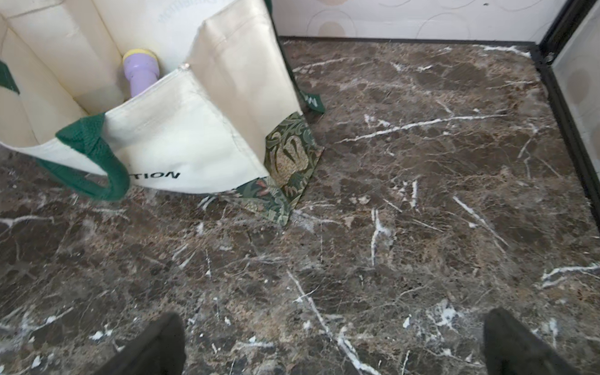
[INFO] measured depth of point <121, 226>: 449 mm
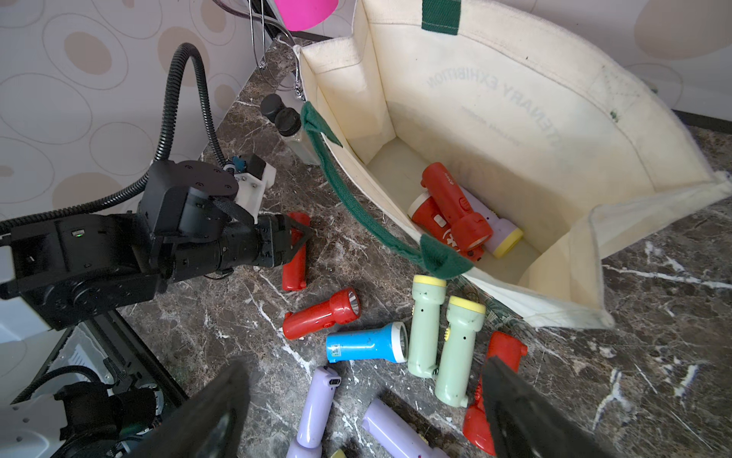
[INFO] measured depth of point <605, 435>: 288 mm
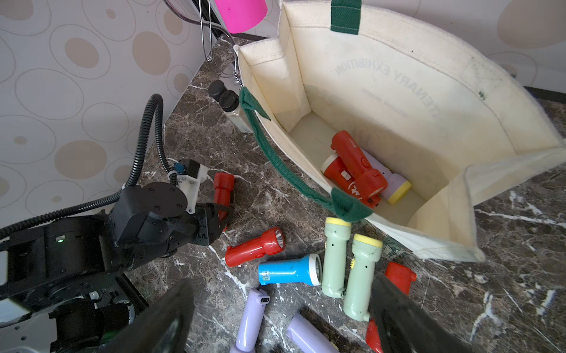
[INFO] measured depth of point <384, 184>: 316 mm
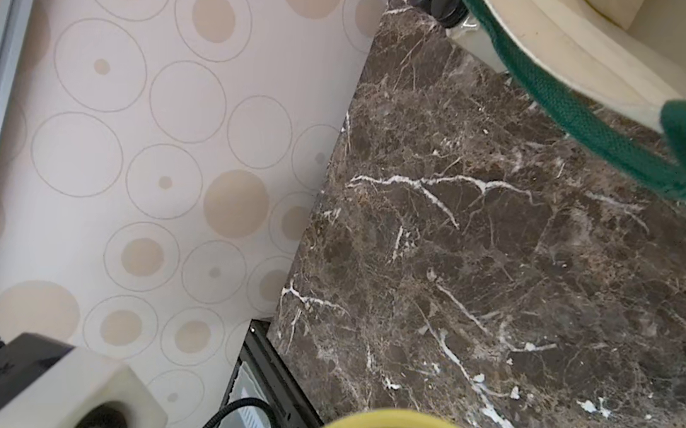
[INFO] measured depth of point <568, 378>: 359 mm
